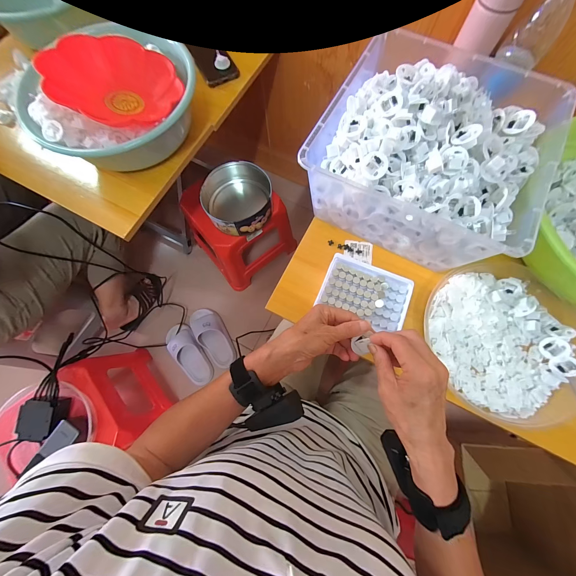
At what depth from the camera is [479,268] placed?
0.43 metres

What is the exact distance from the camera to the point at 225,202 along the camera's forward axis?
30.17 inches

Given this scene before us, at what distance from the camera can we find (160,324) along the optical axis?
3.075ft

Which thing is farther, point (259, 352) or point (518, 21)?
point (518, 21)

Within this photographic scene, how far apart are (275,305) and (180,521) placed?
0.941ft

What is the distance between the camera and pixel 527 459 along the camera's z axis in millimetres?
620

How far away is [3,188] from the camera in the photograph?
0.70m

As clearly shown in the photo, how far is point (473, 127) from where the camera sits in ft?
1.04

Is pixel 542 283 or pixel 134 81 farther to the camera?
pixel 134 81

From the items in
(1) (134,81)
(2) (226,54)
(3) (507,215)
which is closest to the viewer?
(3) (507,215)

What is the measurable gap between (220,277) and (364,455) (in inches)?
31.85

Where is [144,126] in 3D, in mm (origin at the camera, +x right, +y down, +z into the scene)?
(-260, -293, 461)

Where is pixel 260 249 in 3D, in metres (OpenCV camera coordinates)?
(-0.116, -0.160, 1.058)

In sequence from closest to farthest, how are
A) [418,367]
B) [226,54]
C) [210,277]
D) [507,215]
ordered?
[418,367] < [507,215] < [226,54] < [210,277]

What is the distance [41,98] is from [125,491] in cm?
59.8

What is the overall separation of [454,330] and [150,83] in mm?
688

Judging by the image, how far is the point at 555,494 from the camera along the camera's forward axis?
62.2cm

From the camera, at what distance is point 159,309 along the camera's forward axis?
942 millimetres

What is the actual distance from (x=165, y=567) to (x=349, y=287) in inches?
13.33

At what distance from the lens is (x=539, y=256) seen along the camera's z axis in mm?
396

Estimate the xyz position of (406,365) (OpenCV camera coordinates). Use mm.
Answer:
(116, 76, 249)

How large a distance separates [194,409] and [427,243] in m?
0.38

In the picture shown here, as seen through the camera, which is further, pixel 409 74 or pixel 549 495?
pixel 549 495
